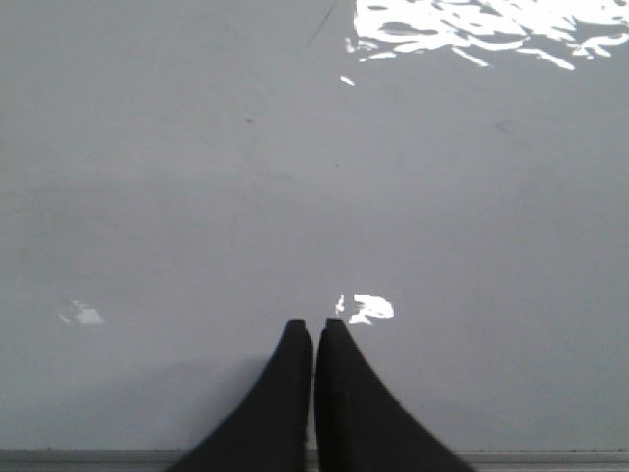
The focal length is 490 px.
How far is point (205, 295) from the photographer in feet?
0.493

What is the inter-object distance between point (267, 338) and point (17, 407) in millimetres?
77

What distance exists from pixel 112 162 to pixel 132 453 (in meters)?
0.087

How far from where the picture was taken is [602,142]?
15.6cm

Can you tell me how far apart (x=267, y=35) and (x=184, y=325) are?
0.095m

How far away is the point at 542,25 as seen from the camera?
16.1 cm

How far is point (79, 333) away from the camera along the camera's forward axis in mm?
150

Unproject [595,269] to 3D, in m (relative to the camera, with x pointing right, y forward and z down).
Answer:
(0.084, 0.148, 0.010)

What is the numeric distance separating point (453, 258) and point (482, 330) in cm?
2.3

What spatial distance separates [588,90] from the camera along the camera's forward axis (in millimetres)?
158

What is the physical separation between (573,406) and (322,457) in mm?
90

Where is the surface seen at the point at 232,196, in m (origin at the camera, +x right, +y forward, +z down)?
(-0.026, 0.152, -0.012)

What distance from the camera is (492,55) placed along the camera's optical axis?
159 mm

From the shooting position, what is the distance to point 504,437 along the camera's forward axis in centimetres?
14.7

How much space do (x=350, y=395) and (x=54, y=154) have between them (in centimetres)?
12.4

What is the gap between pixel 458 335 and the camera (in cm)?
14.8

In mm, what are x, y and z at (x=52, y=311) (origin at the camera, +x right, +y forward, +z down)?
(-79, 150, 23)

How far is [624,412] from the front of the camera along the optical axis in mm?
146
